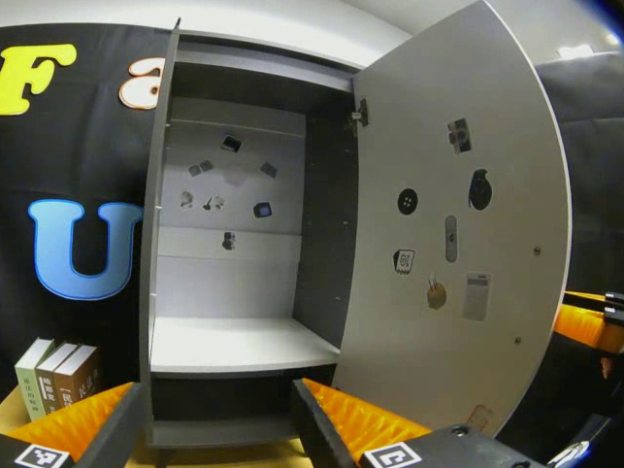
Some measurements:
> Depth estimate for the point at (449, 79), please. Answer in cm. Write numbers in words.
Thirty-five centimetres.
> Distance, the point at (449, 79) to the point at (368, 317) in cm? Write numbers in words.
Forty-three centimetres.
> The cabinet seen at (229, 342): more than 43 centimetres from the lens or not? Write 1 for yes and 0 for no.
1
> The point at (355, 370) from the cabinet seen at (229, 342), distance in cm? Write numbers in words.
Twenty-six centimetres.
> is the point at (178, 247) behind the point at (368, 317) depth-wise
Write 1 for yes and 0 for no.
1
